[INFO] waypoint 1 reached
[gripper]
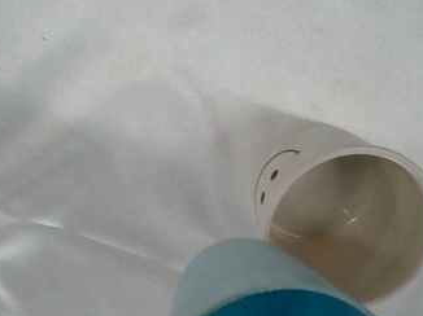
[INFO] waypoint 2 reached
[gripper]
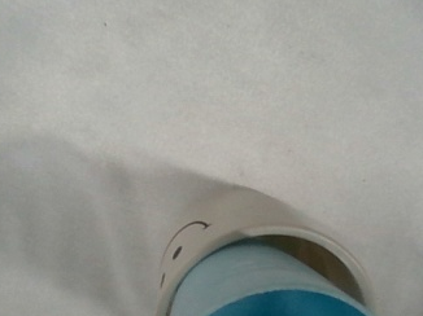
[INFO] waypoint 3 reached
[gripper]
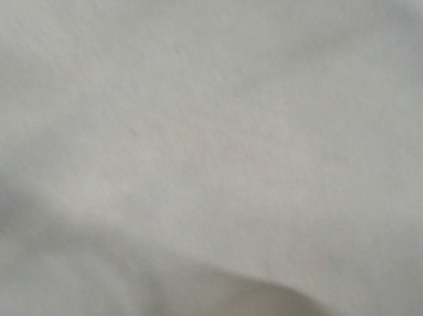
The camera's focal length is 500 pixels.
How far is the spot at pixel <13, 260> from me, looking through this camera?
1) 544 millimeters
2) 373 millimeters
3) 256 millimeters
3)
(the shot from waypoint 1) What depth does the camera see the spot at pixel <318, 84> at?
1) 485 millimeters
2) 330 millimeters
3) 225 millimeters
2)
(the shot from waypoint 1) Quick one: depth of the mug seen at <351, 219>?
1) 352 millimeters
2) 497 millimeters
1)
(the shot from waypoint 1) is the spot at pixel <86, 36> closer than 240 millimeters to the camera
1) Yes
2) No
2)
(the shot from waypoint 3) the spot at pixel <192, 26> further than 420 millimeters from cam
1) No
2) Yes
1)
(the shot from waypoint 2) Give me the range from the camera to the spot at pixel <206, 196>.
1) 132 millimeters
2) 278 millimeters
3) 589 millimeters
2)
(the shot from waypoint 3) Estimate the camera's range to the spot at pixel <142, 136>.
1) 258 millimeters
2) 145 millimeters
1)
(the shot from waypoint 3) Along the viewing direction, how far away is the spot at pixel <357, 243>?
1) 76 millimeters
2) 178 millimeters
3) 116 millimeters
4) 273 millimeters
4)
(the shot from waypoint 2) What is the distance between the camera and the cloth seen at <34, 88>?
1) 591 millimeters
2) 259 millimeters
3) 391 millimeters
2)
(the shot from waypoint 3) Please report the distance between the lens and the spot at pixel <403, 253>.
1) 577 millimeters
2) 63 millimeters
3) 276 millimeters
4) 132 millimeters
3)
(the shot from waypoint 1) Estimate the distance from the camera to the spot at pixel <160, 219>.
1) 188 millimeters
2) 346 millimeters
2)
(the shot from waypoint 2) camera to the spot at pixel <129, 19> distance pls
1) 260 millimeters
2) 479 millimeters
1)
